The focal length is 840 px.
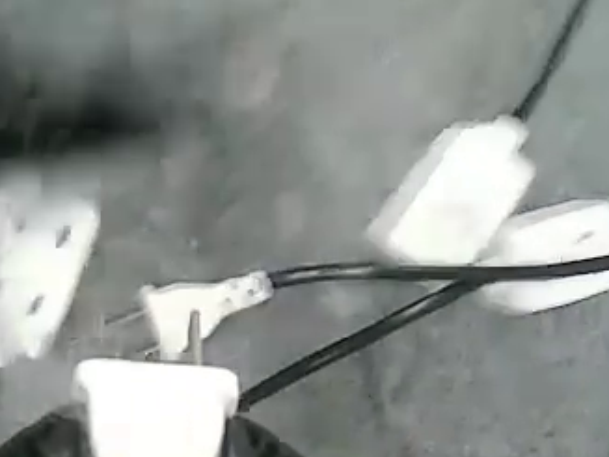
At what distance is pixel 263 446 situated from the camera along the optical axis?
0.412 feet

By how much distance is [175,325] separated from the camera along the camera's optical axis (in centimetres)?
25.5

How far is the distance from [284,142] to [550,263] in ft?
0.310

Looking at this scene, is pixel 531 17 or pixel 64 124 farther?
pixel 531 17

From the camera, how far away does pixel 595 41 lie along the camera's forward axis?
312 mm

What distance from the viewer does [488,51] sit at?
297mm

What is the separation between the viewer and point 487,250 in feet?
0.920

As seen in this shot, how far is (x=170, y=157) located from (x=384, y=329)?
8.7 cm

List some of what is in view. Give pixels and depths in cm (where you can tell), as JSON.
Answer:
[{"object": "white outlet socket", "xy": [25, 271], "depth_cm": 22.9}, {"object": "small two-prong plug", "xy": [200, 308]}]

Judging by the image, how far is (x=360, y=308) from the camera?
0.287 m

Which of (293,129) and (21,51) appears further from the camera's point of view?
(293,129)

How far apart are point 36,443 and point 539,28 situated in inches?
9.46

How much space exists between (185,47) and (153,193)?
0.044m

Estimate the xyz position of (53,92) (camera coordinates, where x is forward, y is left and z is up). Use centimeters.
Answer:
(24.4, 7.3, 4.0)

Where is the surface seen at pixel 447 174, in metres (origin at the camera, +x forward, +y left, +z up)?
(0.273, -0.044, 0.017)

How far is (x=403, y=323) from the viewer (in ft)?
0.896

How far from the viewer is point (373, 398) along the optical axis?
293mm
